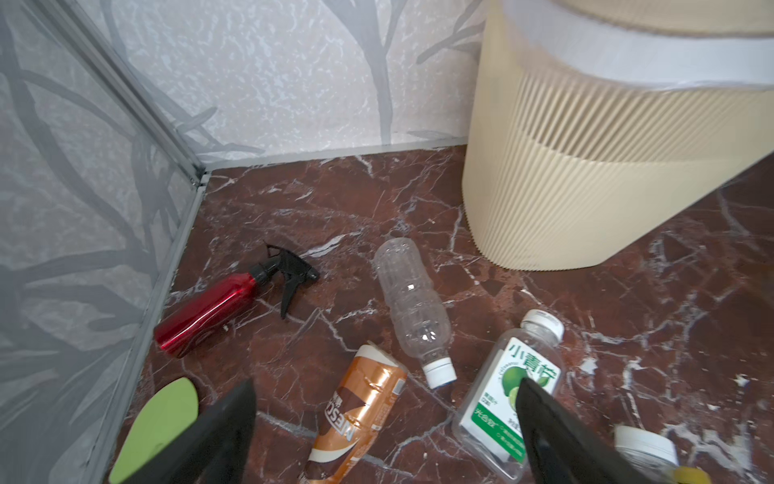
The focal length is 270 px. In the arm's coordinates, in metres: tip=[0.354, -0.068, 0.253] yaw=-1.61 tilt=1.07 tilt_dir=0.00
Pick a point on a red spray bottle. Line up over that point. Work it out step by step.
Red spray bottle: pixel (210, 309)
Where the gripper would land: (397, 426)
Offset right in the picture ≈ -0.226 m
Offset up in the picture ≈ 0.114 m
Picture right, in the arm's axes = (cos(yaw), sin(yaw)) = (cos(-1.61), sin(-1.61)) = (-0.039, -0.999)
Picture up, in the arm's axes = (-sin(yaw), cos(yaw)) = (0.999, -0.039)
Move = offset right × picture right + offset up × picture up = -0.226 × (-0.039, -0.999) + 0.114 × (0.999, -0.039) = (0.123, 0.221) m
New position = tip + move = (0.354, -0.068) + (0.123, 0.221) = (0.477, 0.153) m
Length of the move = √(0.123² + 0.221²) = 0.253 m
Lined up before moving (within 0.02 m)? 0.253 ≥ 0.02, so no
